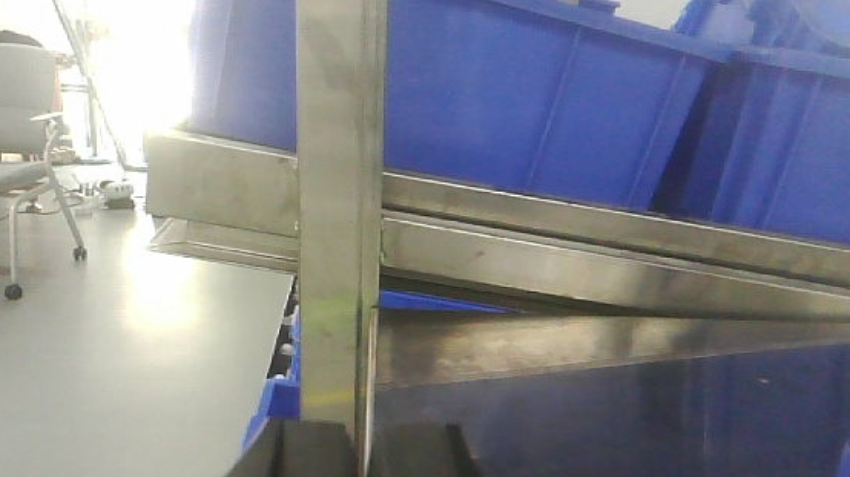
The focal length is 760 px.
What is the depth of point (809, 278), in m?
0.648
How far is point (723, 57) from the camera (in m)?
0.665
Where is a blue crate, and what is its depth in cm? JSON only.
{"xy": [769, 163], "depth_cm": 64.9}
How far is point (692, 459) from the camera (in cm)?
40.2
